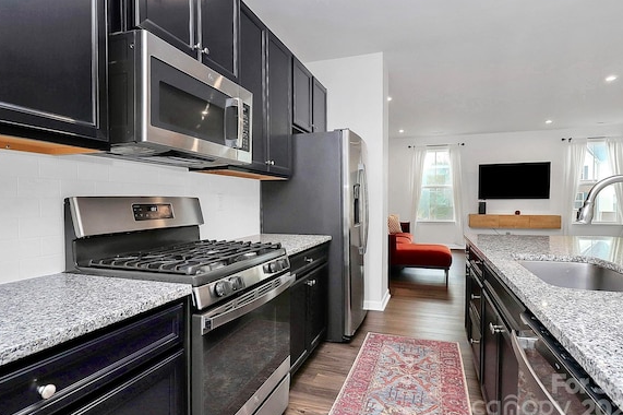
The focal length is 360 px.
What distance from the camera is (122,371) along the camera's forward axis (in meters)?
1.02

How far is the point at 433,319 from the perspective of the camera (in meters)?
3.46

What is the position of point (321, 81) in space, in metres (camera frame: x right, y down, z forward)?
(0.11, -1.36, 3.85)

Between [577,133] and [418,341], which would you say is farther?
[577,133]

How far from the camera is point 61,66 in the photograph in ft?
3.65

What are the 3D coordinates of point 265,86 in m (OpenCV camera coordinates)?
(-0.32, -0.84, 2.49)

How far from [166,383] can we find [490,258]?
1.54 metres

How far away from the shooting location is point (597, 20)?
2.92 m

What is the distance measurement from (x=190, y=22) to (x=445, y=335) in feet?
9.67

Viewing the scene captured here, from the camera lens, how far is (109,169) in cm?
168

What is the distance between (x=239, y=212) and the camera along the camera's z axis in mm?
2756

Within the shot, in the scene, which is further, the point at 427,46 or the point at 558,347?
the point at 427,46

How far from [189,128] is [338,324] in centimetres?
202

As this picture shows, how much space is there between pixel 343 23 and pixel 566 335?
2.86 m

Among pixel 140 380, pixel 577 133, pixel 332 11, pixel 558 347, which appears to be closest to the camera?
pixel 558 347

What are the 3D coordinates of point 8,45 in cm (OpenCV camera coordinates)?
(-82, -44, 97)

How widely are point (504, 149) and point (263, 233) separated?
687 cm

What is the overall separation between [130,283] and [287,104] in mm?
1949

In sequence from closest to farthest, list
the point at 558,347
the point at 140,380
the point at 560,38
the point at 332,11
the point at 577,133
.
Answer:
1. the point at 558,347
2. the point at 140,380
3. the point at 332,11
4. the point at 560,38
5. the point at 577,133

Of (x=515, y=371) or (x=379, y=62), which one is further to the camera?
(x=379, y=62)

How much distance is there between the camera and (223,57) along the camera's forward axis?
5.98ft

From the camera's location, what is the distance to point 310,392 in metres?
2.18

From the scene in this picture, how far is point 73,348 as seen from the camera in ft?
2.88
